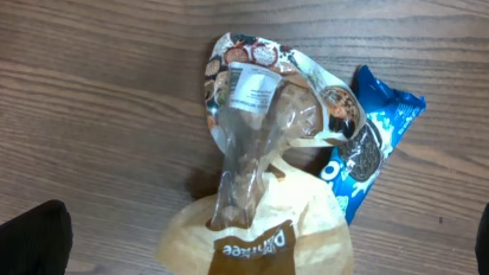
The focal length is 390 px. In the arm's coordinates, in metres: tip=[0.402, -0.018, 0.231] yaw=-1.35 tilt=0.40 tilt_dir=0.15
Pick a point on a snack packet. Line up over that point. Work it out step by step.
Snack packet: at (255, 244)
Where the gripper would land: (258, 119)
Gap right in the image ≈ -0.002 m
Gap up in the image ≈ -0.096 m
Image right, in the arm's axes = (cos(yaw), sin(yaw)) = (cos(-1.35), sin(-1.35)) = (0.219, -0.976)
Image up, in the arm's axes = (-sin(yaw), cos(yaw)) = (0.976, 0.219)
Move = gap right · image right + gap up · image up = -0.002 · (0.219, -0.976) + (-0.096) · (0.976, 0.219) = (-0.094, -0.019) m
Target = tip + move = (0.402, -0.018) + (-0.094, -0.019) = (0.308, -0.037) m
Distance to move = √((-0.094)² + (-0.019)²) = 0.096 m
Lined up already (within 0.02 m)? 0.096 ≥ 0.02, so no
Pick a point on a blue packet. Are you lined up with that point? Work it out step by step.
Blue packet: at (393, 106)
Where the gripper would land: (258, 119)
Gap right in the image ≈ 0.105 m
Gap up in the image ≈ 0.009 m
Image right, in the arm's axes = (cos(yaw), sin(yaw)) = (cos(-1.35), sin(-1.35)) = (0.219, -0.976)
Image up, in the arm's axes = (-sin(yaw), cos(yaw)) = (0.976, 0.219)
Move = gap right · image right + gap up · image up = 0.105 · (0.219, -0.976) + 0.009 · (0.976, 0.219) = (0.032, -0.101) m
Target = tip + move = (0.402, -0.018) + (0.032, -0.101) = (0.434, -0.119) m
Distance to move = √(0.032² + (-0.101)²) = 0.106 m
Lined up (within 0.02 m)? 0.106 ≥ 0.02, so no
